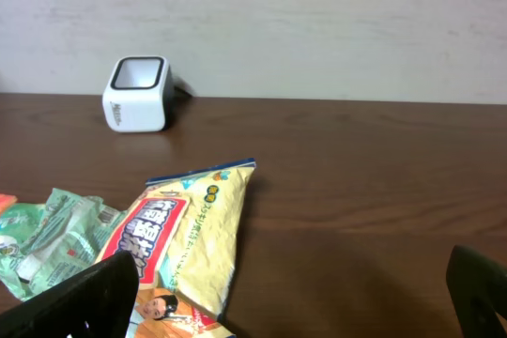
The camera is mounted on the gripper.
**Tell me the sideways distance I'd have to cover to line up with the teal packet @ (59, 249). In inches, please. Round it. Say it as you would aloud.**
Left: seven inches.

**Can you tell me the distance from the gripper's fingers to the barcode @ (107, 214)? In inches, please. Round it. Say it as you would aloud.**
Ten inches.

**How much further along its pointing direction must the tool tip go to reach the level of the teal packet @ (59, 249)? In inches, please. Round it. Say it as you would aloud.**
Five inches.

